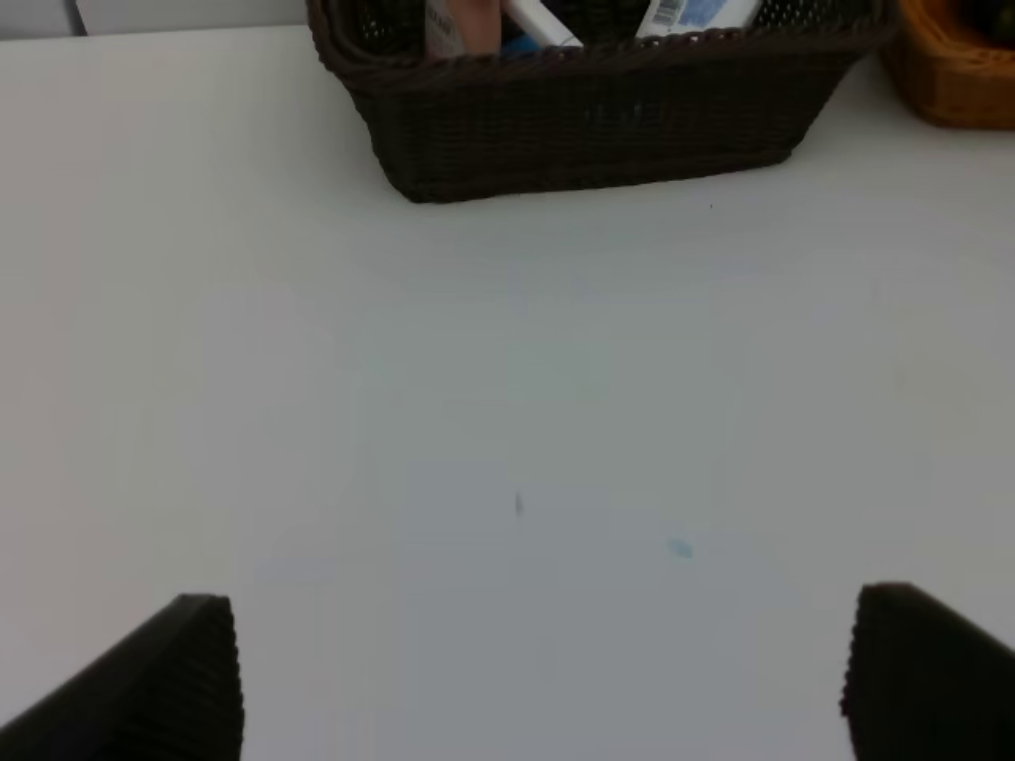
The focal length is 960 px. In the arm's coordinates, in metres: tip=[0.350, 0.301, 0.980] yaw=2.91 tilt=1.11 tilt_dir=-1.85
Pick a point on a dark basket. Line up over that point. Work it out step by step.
Dark basket: pixel (603, 119)
Going straight down, the gripper lands: below the image
Gap right in the image ≈ 0.057 m
Gap up in the image ≈ 0.342 m
Image right, in the arm's axes = (cos(yaw), sin(yaw)) = (cos(2.91), sin(2.91)) = (-0.973, 0.230)
Image up, in the arm's axes = (-sin(yaw), cos(yaw)) = (-0.230, -0.973)
Move = gap right · image right + gap up · image up = 0.057 · (-0.973, 0.230) + 0.342 · (-0.230, -0.973) = (-0.134, -0.320) m
Goal = tip + move = (0.350, 0.301) + (-0.134, -0.320) = (0.216, -0.019) m
Distance to move = √((-0.134)² + (-0.320)²) = 0.347 m
Lined up to begin with (within 0.02 m)? 0.347 ≥ 0.02, so no
